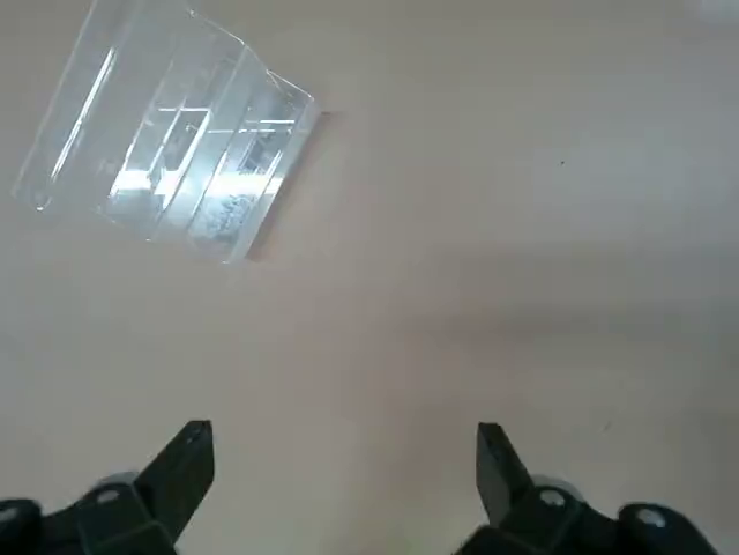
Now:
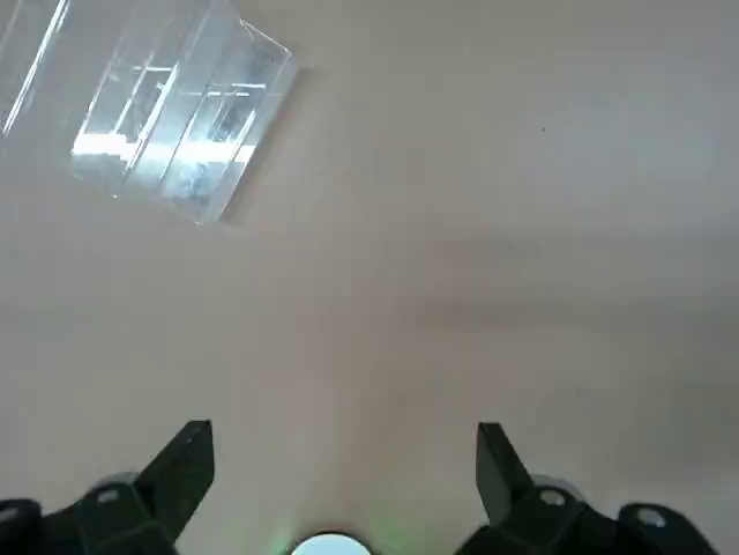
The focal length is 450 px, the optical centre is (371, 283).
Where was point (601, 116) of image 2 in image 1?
[618, 149]
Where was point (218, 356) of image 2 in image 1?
[243, 391]
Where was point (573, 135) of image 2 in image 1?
[591, 169]
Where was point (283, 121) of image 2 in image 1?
[306, 162]
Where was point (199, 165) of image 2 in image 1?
[226, 205]
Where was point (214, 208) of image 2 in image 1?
[240, 246]
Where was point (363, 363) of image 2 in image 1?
[386, 397]
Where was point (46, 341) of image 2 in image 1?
[77, 378]
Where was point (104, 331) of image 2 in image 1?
[132, 367]
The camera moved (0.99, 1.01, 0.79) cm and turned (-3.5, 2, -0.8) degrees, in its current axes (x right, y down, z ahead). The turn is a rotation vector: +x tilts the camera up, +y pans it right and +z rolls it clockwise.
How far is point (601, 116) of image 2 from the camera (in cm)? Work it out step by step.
Same point in image 1: (618, 149)
Lens distortion: small
With the camera's turn undone = (618, 149) rotated by (3.5, -2, 0.8) degrees = (605, 125)
Parallax in y = 125 − 116 = 9 px, too small to triangulate
Estimated depth ≈ 61.1 cm
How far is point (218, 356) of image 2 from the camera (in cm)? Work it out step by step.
Same point in image 1: (243, 391)
Lens distortion: small
With the camera's turn undone = (243, 391) rotated by (3.5, -2, 0.8) degrees = (226, 361)
Parallax in x = 226 − 218 = 8 px, too small to triangulate
Estimated depth ≈ 66.2 cm
